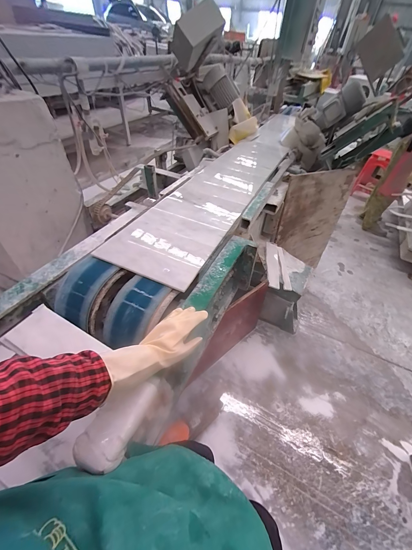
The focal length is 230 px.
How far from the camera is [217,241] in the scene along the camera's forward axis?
2.444ft

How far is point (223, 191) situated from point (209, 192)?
0.240 feet

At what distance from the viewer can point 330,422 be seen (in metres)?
1.010

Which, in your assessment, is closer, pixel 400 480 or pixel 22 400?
pixel 22 400

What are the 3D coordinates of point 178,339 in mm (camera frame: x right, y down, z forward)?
(-55, 138, 482)

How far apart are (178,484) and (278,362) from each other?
3.071ft

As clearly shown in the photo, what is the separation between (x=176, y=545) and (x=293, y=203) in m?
1.298

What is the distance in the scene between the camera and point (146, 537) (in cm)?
32.0

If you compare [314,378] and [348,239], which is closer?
[314,378]

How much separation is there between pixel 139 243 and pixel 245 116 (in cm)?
125.9

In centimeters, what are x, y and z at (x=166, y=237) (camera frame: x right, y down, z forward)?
(-12.0, -11.7, 75.2)

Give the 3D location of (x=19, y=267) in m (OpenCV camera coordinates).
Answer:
(-1.082, -0.034, 1.425)

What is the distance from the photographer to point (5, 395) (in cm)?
24.9

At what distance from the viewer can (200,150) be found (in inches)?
58.86

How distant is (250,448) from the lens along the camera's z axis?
953 mm

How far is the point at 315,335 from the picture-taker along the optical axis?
137.9 cm

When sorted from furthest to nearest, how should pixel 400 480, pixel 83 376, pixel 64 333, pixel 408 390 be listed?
1. pixel 408 390
2. pixel 400 480
3. pixel 64 333
4. pixel 83 376

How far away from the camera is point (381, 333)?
1331 mm

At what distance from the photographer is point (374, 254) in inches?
74.22

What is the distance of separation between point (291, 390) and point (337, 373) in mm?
285

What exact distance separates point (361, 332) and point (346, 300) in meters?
0.269

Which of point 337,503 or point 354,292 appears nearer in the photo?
point 337,503

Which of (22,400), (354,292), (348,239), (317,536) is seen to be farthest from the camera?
(348,239)
